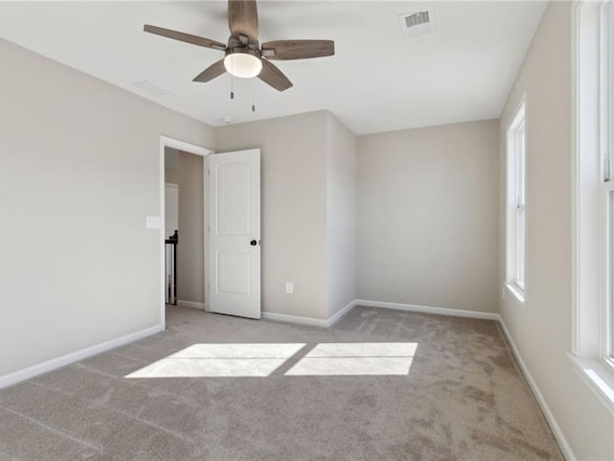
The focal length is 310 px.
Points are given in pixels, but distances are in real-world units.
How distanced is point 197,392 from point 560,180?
268 centimetres

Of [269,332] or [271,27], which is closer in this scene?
[271,27]

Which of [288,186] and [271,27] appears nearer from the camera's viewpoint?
[271,27]

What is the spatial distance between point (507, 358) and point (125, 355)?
11.5 ft

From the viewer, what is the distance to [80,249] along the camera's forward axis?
2.84 m

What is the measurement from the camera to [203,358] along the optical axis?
2850 millimetres

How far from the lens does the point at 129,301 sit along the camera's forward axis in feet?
10.8

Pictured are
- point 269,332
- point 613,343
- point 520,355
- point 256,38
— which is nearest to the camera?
point 613,343

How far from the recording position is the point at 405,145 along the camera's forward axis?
14.9 ft

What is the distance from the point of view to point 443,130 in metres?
4.33

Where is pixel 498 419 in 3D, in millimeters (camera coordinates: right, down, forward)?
(1188, 1170, 1954)

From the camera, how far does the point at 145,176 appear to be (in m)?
3.45

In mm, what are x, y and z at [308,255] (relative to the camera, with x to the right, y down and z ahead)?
(18, 315, 3883)

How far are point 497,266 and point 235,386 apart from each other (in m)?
3.57

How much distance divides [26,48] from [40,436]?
2.80 meters

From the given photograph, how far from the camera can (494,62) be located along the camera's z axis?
268 cm

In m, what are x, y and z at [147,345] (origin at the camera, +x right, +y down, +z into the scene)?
(-1.62, 1.17, 3.16)

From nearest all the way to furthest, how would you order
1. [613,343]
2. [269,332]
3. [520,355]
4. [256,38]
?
[613,343]
[256,38]
[520,355]
[269,332]

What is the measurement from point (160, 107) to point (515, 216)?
412 centimetres

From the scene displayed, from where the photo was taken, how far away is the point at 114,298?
3138 mm

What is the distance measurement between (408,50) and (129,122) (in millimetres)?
2791

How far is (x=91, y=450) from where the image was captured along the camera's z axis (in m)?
1.69

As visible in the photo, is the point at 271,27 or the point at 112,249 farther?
the point at 112,249
